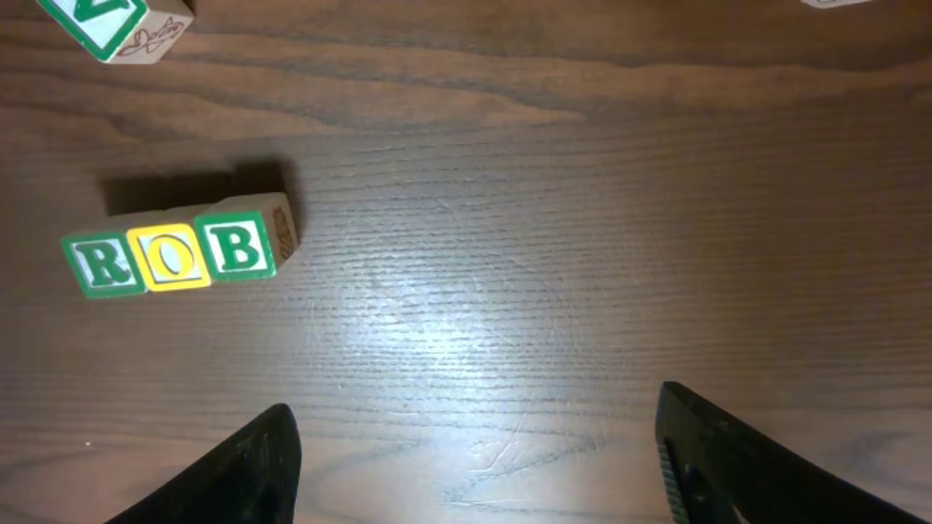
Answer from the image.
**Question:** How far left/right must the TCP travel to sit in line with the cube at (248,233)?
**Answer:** 8.9 cm to the left to line up with the cube at (248,233).

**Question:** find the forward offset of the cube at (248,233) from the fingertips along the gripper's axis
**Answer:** 11.1 cm along the approach axis.

